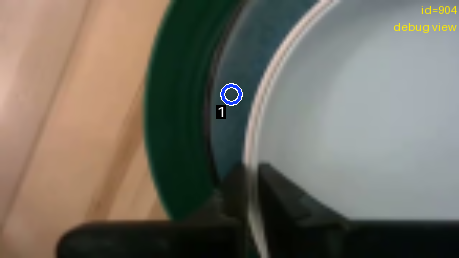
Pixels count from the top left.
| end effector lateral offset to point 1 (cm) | left 1.0 |
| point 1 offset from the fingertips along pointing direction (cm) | 3.8 |
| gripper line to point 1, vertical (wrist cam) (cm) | up 2.9 |
